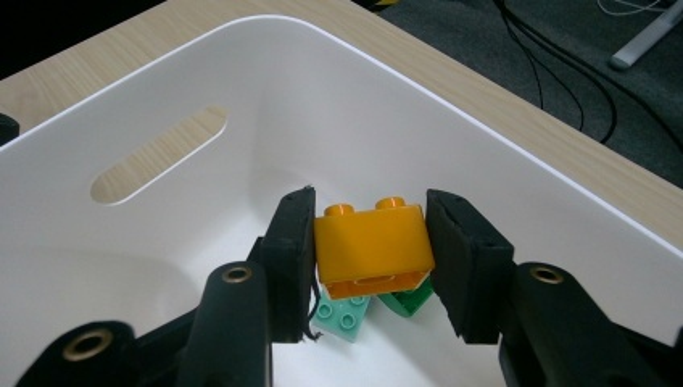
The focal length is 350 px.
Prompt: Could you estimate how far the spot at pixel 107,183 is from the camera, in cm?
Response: 30.2cm

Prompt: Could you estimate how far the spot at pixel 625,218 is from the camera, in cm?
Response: 12.3cm

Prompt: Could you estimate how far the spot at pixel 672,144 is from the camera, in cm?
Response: 112.1cm

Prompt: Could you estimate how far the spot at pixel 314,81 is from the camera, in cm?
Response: 19.9cm

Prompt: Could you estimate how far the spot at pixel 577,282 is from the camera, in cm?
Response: 6.5cm

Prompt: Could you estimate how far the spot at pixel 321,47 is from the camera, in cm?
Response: 17.8cm

